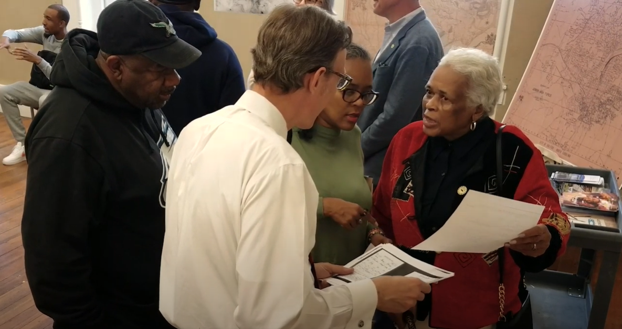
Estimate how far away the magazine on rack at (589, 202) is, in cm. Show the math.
Endpoints: (560, 198), (618, 202)
Real size ≈ 25.0 cm
Size in the image = √((618 − 560)² + (202 − 198)²) = 58 px
Focal length ≈ 500 px
Depth = focal length × real size / size in the image = 500 × 25.0 / 58 = 215.5 cm
